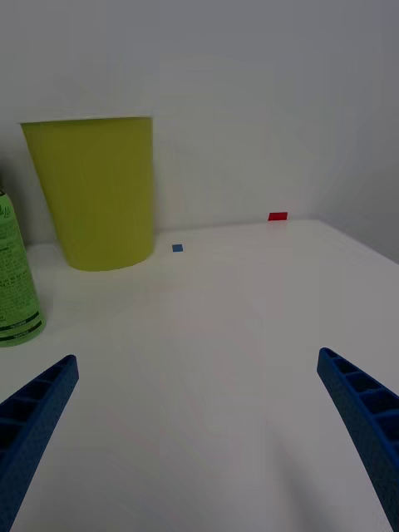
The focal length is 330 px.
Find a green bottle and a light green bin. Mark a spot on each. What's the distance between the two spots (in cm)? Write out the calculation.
Green bottle: at (15, 274), depth ≈ 33.6 cm
Light green bin: at (95, 193), depth ≈ 47.1 cm
Gap across the image ≈ 12.2 cm
Depth gap = 47.1 - 33.6 = 13.5 cm
Straight-line distance = √(gap across the image² + depth gap²) = √(12.2² + 13.5²) = 18.2 cm
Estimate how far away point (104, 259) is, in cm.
52.3
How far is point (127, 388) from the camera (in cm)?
29.7
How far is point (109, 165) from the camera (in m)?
0.459
